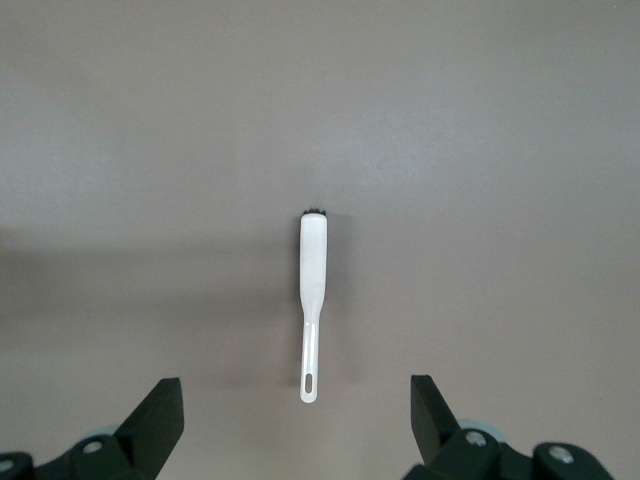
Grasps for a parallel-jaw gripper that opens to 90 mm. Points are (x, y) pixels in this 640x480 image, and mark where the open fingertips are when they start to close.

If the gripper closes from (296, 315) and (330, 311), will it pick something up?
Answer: Yes

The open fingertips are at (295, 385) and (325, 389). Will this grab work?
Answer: No

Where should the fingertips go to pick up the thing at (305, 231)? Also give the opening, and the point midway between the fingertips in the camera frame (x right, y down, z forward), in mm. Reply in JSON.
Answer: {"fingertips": [[295, 301], [329, 302]], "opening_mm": 54, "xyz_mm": [-16, 94, 607]}

